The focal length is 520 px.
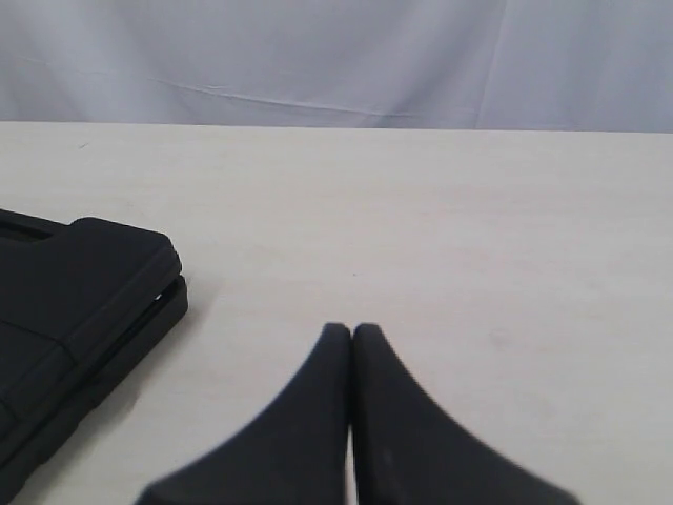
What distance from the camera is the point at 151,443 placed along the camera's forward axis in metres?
0.30

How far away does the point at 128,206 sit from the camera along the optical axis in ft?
1.67

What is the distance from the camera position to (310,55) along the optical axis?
81.3 centimetres

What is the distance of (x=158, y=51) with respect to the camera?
830 mm

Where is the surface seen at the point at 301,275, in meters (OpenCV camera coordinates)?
(-0.027, 0.035, 0.415)

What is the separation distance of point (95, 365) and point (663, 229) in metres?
0.46

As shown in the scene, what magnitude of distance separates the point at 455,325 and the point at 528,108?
49.2 cm

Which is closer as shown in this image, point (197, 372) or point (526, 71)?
point (197, 372)

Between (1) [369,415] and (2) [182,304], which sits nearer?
(1) [369,415]

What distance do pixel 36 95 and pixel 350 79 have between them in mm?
503

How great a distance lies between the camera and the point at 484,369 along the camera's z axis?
1.093 feet

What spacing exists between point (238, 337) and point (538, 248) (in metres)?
0.26

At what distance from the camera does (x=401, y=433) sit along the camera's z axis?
7.2 cm

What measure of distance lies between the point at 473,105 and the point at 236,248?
0.48 metres

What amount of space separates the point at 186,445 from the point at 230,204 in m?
0.26

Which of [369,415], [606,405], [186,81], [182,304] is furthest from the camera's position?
[186,81]

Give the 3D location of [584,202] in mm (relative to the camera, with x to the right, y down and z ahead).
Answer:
(236, -27, 496)

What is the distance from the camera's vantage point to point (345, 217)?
1.583 feet

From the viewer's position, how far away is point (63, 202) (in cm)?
52.0

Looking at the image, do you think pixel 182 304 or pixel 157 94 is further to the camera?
pixel 157 94

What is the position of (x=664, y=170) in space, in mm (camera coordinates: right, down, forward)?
(340, -63, 542)

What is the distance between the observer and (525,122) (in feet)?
2.50

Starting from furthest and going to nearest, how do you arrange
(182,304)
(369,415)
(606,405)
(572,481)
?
(182,304) → (606,405) → (572,481) → (369,415)
